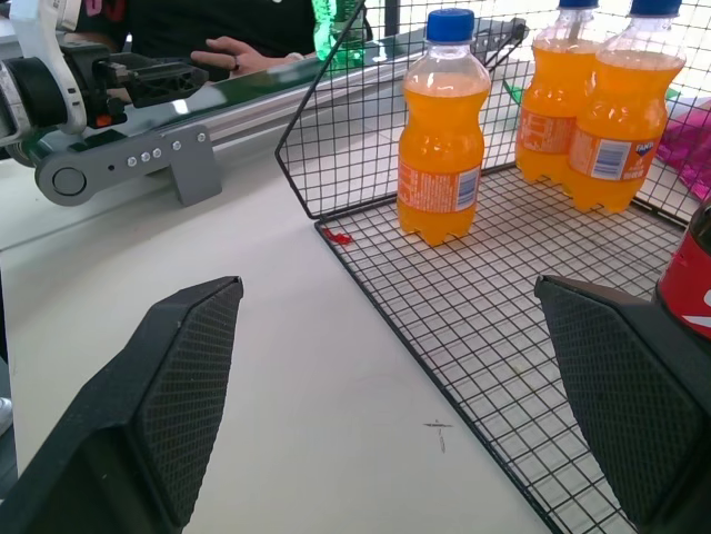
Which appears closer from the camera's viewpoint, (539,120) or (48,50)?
(48,50)

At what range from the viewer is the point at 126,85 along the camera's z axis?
34.4 centimetres

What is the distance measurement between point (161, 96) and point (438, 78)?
0.237 m

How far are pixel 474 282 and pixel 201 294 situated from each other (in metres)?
0.261

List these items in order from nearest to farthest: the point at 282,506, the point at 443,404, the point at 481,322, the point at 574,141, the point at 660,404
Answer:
the point at 660,404 < the point at 282,506 < the point at 443,404 < the point at 481,322 < the point at 574,141

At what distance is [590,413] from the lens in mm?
80

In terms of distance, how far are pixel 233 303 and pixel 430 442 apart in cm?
16.4

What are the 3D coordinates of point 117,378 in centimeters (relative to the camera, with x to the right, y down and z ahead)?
(-3.3, 1.6, 6.2)

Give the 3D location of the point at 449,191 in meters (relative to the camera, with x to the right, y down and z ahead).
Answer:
(0.072, -0.052, 0.319)

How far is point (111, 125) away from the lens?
0.369 meters

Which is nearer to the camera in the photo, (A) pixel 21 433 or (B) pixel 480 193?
(A) pixel 21 433

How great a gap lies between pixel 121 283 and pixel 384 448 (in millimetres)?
238

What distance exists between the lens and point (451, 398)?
23.9 cm

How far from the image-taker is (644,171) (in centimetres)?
34.9

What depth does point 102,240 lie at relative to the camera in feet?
1.242

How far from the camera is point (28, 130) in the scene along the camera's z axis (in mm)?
320

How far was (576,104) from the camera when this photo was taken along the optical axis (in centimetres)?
35.8

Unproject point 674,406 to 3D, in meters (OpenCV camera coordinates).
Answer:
(0.045, 0.020, 0.061)

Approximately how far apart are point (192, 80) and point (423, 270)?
261 mm

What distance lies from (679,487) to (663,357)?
0.71 inches

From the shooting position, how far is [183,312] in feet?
0.246

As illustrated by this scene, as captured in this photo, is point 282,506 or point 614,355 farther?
point 282,506

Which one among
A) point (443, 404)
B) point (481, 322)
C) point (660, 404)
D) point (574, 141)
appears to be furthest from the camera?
point (574, 141)
